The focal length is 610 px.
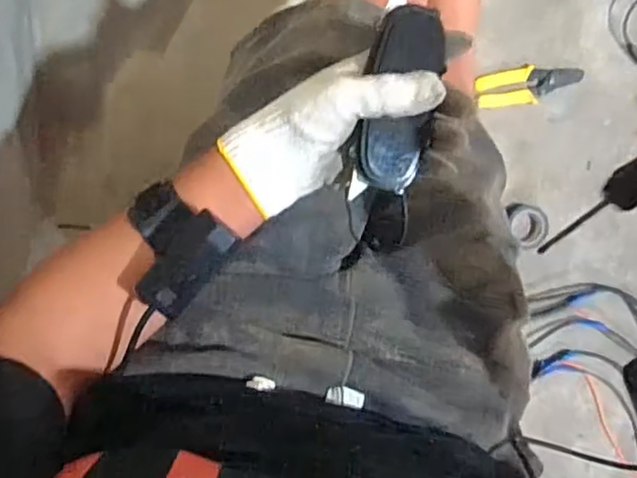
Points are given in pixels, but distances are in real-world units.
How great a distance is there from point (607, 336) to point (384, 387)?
601mm

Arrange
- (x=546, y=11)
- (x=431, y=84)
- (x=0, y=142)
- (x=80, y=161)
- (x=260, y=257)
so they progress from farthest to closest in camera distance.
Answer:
(x=546, y=11) > (x=80, y=161) > (x=0, y=142) > (x=260, y=257) > (x=431, y=84)

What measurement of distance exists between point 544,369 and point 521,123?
367mm

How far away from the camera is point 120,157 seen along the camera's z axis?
74.2cm

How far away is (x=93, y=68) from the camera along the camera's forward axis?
2.418 ft

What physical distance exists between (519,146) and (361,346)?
54.1 cm

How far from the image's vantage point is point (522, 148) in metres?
0.864

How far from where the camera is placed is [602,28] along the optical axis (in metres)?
0.863

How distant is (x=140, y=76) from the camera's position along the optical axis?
0.750 metres

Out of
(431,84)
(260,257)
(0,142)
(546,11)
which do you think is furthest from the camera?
(546,11)

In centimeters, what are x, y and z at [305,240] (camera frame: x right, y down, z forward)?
(-1.0, 0.1, 45.9)

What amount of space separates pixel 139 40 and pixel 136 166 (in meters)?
0.161

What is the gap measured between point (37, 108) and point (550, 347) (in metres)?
0.786

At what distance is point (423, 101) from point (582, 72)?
0.571 metres

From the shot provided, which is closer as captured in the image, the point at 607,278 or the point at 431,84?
the point at 431,84

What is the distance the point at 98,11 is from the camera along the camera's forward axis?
2.408ft

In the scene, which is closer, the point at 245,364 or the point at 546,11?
the point at 245,364

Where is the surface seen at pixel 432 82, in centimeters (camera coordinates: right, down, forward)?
(7.4, -10.1, 38.8)

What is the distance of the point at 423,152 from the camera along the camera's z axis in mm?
433

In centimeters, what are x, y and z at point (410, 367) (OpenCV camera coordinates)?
(6.6, 9.2, 44.6)

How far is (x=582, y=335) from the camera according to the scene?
3.002ft

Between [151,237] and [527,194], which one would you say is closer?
[151,237]

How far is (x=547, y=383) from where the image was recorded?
0.929 meters
